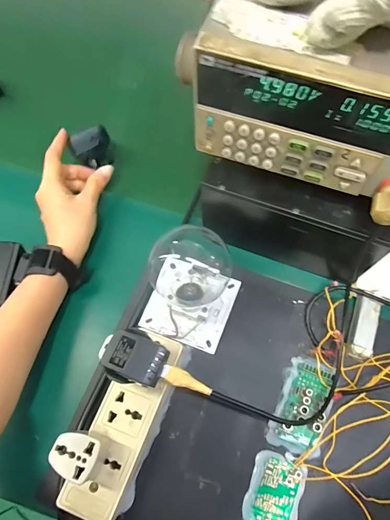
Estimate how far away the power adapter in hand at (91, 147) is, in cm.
41.7
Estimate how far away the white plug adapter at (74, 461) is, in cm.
29.3
